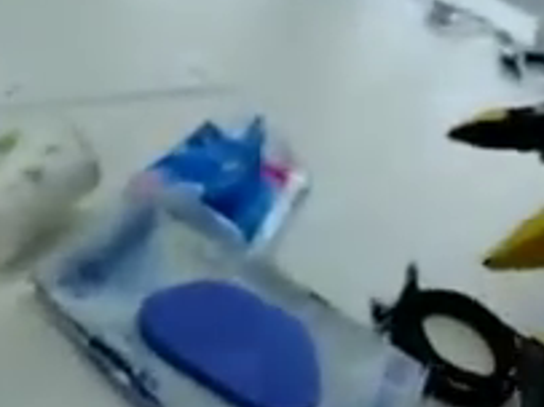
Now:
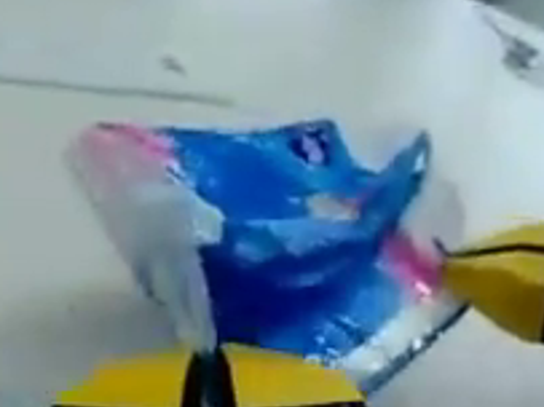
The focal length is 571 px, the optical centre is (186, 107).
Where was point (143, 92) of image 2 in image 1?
[182, 92]
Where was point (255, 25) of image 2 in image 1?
[232, 35]
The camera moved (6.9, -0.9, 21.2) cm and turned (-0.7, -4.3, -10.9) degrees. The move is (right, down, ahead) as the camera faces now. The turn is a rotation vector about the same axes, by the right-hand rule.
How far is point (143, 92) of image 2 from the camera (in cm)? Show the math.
Match in image 1: (182, 92)
Lens distortion: small
Without the rotation = (182, 92) rotated by (0.7, 4.3, 10.9) degrees = (228, 89)
Disparity in x = 228 - 143 = 85 px
Pixels from centre = 228 - 186 = 42 px
Depth = (focal length * move right - pixels from centre * move ahead) / disparity = (571 * 6.9 - 42 * 21.2) / 85 = (3939.9 - 890.4) / 85 = 3049.5 / 85 = 35.9 cm
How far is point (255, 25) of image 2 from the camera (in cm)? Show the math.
Match in image 1: (232, 35)
Lens distortion: small
Without the rotation = (232, 35) rotated by (0.7, 4.3, 10.9) degrees = (289, 41)
Disparity in x = 289 - 255 = 34 px
Pixels from centre = 289 - 186 = 103 px
Depth = (focal length * move right - pixels from centre * move ahead) / disparity = (571 * 6.9 - 103 * 21.2) / 34 = (3939.9 - 2183.6) / 34 = 1756.3 / 34 = 51.7 cm
